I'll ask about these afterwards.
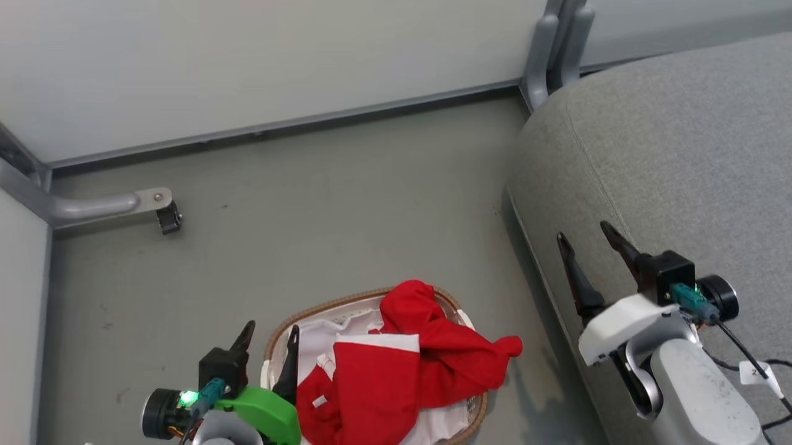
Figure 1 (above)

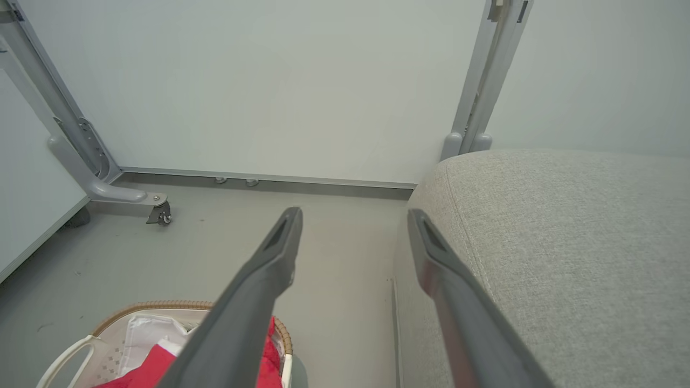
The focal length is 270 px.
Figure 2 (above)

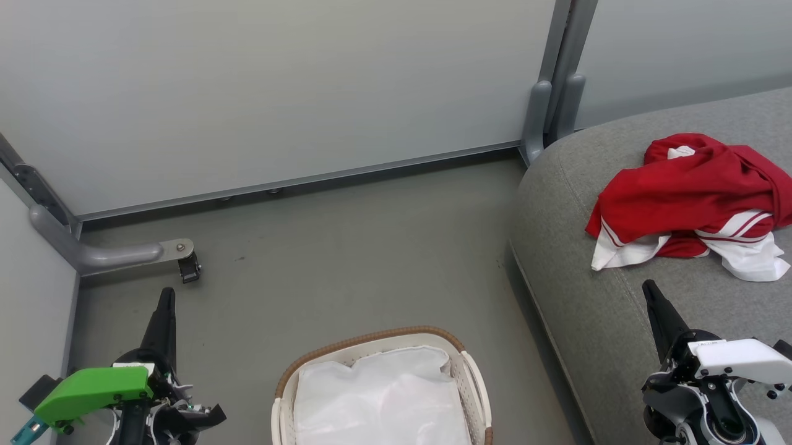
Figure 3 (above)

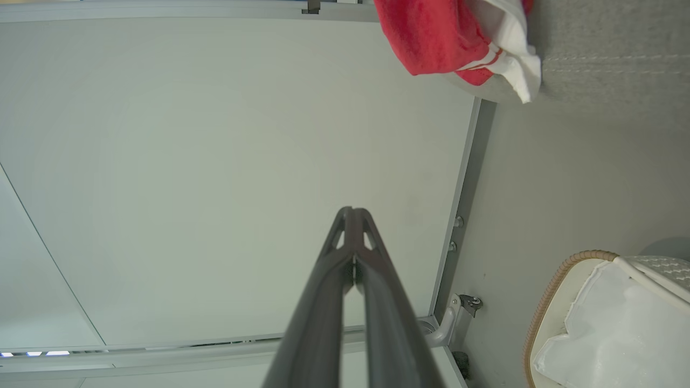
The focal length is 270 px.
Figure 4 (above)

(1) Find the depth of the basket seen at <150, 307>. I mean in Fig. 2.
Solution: ~41.4 centimetres
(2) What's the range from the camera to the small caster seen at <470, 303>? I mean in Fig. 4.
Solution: ~86.3 centimetres
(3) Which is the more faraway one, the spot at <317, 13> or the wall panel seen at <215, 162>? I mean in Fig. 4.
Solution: The wall panel seen at <215, 162>
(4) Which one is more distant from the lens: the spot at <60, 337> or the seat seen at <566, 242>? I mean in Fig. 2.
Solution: The spot at <60, 337>
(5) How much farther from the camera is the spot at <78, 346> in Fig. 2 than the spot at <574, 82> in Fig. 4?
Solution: 17.9 centimetres
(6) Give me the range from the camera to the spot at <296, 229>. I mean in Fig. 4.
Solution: ~81.9 centimetres
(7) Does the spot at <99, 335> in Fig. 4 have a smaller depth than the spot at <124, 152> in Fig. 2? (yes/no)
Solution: No
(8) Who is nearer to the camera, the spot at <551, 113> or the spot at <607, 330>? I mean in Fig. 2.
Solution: The spot at <607, 330>
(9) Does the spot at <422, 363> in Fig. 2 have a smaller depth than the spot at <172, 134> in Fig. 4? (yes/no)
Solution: Yes
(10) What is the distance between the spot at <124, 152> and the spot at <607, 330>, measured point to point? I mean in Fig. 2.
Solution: ~110.7 centimetres
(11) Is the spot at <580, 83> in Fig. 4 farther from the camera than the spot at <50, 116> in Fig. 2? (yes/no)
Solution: No
